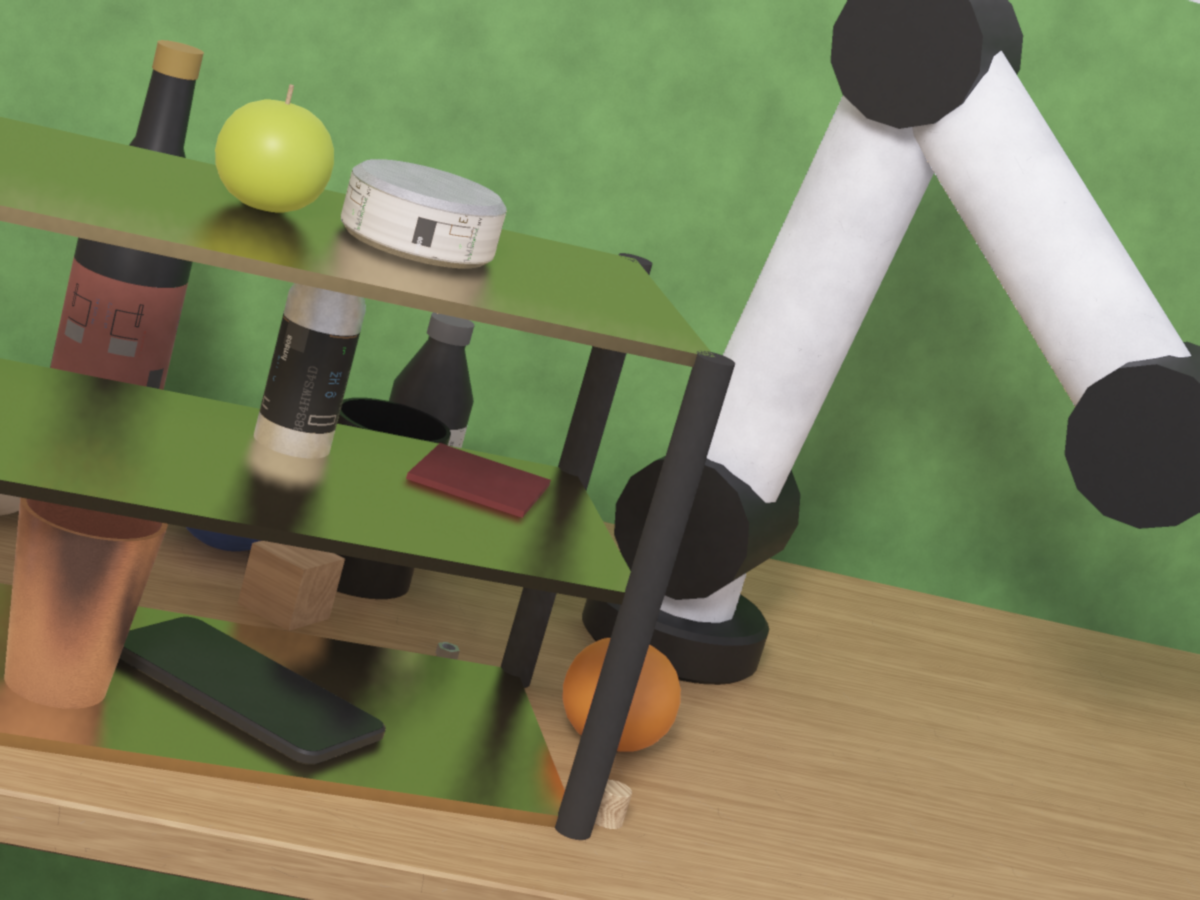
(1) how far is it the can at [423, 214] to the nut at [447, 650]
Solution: 0.35 meters
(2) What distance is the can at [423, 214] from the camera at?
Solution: 1.20 meters
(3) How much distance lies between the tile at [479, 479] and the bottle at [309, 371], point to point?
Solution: 0.12 meters
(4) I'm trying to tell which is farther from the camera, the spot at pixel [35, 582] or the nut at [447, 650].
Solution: the nut at [447, 650]
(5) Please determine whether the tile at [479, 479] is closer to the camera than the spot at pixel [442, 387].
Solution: yes
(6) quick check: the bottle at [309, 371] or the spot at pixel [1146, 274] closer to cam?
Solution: the bottle at [309, 371]
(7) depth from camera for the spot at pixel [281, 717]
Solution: 1.27 meters
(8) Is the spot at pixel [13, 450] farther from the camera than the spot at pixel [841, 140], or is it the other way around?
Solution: the spot at pixel [841, 140]
